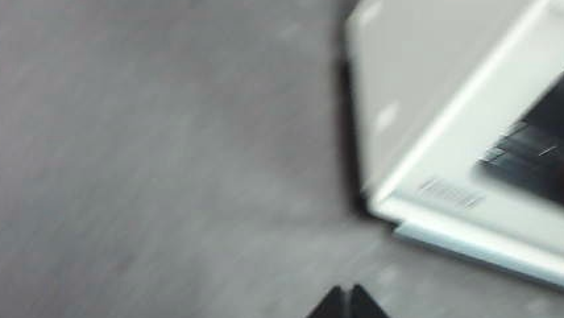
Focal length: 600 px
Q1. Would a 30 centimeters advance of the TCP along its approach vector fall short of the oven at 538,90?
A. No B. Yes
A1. A

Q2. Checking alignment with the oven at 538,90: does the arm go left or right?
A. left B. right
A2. B

